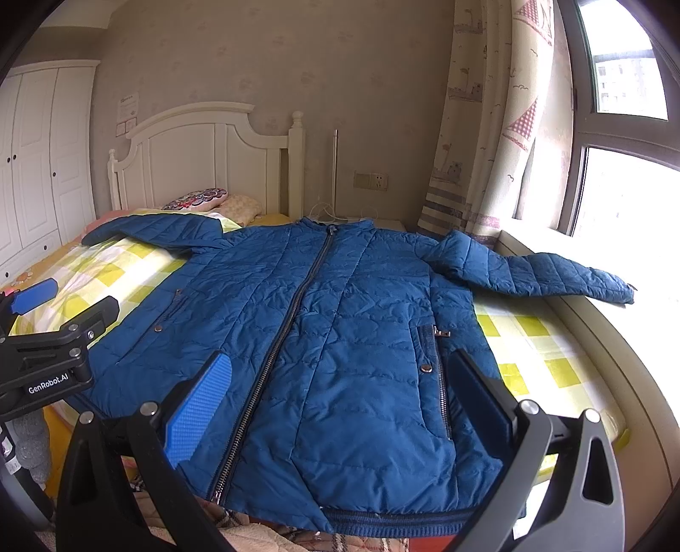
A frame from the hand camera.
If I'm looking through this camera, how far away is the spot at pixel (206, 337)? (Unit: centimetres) 27
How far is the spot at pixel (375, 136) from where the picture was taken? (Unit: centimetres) 115
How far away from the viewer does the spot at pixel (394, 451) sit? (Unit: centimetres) 16
